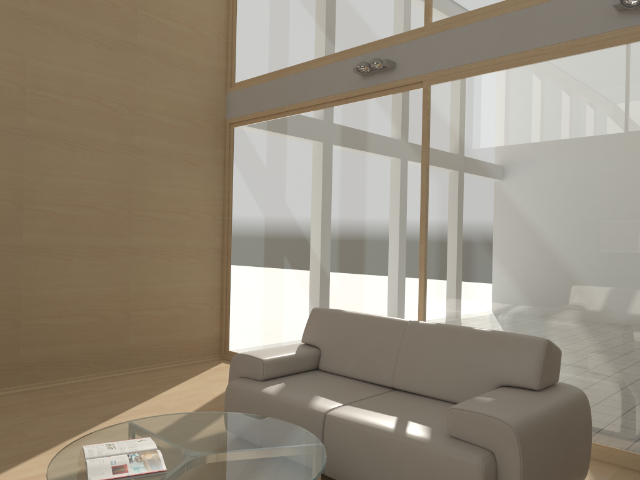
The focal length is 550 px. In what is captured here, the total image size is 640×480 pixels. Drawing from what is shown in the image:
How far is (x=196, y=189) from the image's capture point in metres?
6.00

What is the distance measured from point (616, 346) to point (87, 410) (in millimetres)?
3772

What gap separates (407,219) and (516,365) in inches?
72.1

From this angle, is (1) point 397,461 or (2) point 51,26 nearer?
(1) point 397,461

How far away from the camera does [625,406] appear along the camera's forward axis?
3390 mm

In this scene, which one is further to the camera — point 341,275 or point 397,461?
point 341,275

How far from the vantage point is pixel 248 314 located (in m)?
5.97

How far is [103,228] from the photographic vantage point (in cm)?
526

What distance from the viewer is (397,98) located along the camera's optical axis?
4659mm

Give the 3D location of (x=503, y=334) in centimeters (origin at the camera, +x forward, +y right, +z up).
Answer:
(312, 103, -53)

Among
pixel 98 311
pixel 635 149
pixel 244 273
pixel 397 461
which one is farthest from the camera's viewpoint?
pixel 244 273

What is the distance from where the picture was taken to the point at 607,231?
11.4 ft

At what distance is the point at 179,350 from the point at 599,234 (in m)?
4.20

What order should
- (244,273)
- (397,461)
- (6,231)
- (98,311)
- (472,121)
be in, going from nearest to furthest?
(397,461) < (472,121) < (6,231) < (98,311) < (244,273)

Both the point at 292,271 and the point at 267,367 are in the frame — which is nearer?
the point at 267,367

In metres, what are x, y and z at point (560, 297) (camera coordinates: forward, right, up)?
(3.67, 1.60, -0.38)

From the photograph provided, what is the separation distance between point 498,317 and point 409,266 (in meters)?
0.85

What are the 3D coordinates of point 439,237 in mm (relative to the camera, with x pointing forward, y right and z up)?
(4318, 933, 17)

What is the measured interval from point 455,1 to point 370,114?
112 cm

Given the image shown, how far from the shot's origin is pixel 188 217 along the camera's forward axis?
5.94 m

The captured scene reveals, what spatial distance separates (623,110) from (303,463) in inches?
111

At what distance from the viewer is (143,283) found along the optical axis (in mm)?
5567

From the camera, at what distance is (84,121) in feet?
16.8
